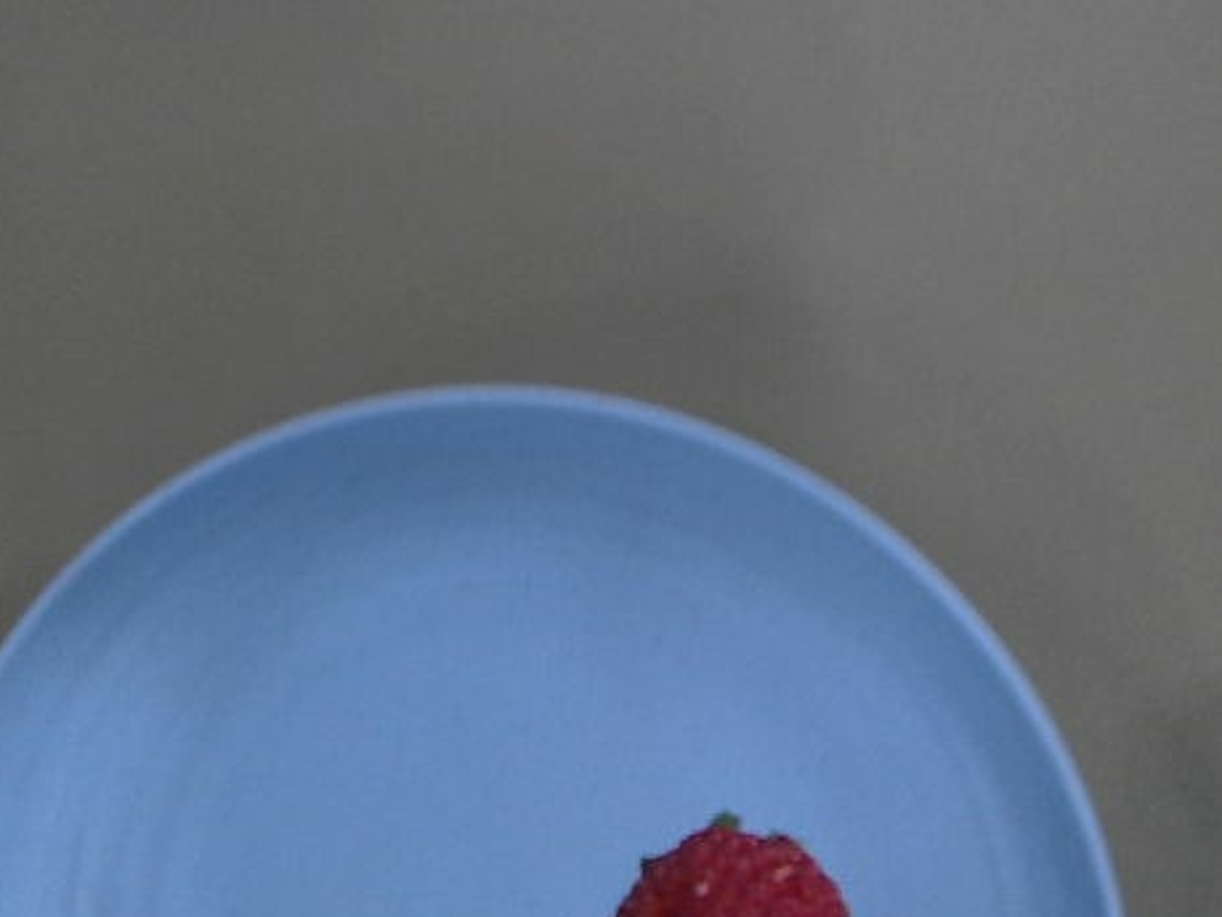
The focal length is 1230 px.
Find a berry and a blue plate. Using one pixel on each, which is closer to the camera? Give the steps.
Berry: pixel (734, 902), depth ≈ 12.4 cm
Blue plate: pixel (373, 697), depth ≈ 26.1 cm
Compare the depths: 12.4 < 26.1
Closer: berry
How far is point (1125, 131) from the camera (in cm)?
25.5
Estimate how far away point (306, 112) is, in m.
0.271
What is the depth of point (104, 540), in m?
0.252
